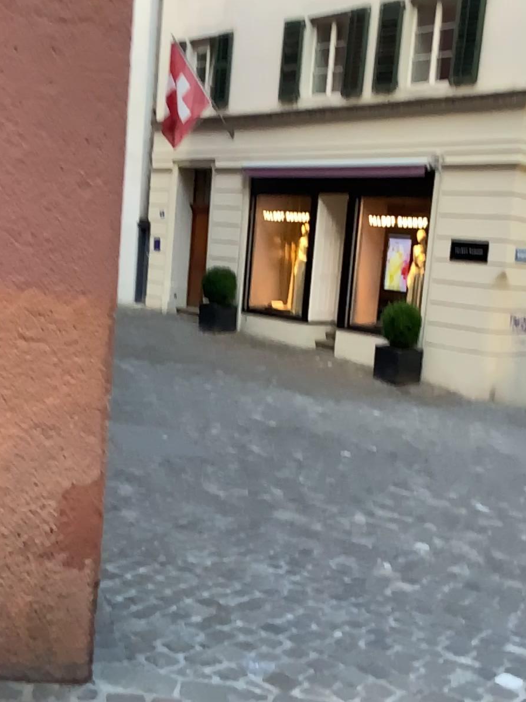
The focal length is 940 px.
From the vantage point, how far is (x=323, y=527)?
4731 millimetres

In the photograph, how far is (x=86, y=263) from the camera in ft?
8.06

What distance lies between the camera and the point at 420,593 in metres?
3.75

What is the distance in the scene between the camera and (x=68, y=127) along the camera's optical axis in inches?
94.7

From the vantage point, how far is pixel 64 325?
2.46 metres

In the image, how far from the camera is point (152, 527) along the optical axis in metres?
4.33

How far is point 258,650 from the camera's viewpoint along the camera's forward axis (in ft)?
9.63

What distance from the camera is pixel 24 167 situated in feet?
7.88

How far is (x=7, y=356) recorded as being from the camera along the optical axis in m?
2.45

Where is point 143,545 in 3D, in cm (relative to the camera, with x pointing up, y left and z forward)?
(-83, 51, 402)
